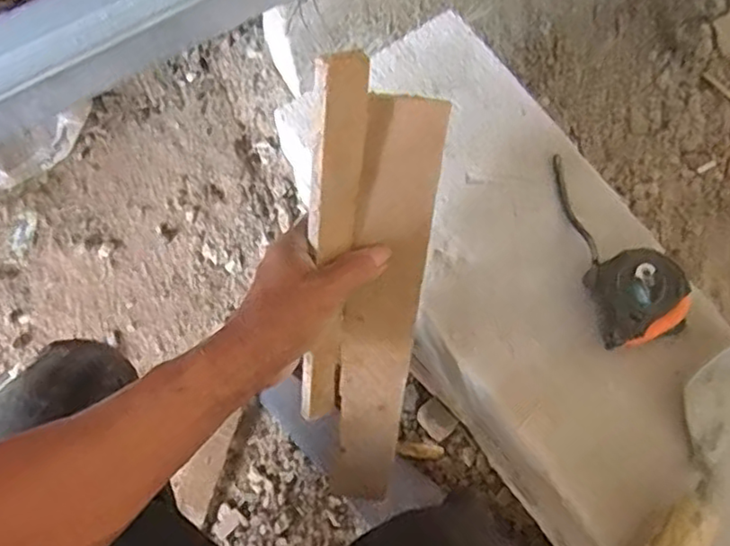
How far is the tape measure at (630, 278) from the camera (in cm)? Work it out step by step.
Opposite edges: (557, 154), (623, 346)
Real size ≈ 16.0 cm
Size in pixels = sqrt((623 - 557)^2 + (346 - 154)^2) = 203 px
Focal length ≈ 650 px
Depth = focal length * real size / size in pixels = 650 * 16.0 / 203 = 51.2 cm
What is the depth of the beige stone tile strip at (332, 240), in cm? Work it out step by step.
Opposite edges: (343, 52), (324, 414)
Real size ≈ 23.7 cm
Size in pixels = sqrt((343 - 324)^2 + (414 - 52)^2) = 362 px
Depth = focal length * real size / size in pixels = 650 * 23.7 / 362 = 42.6 cm
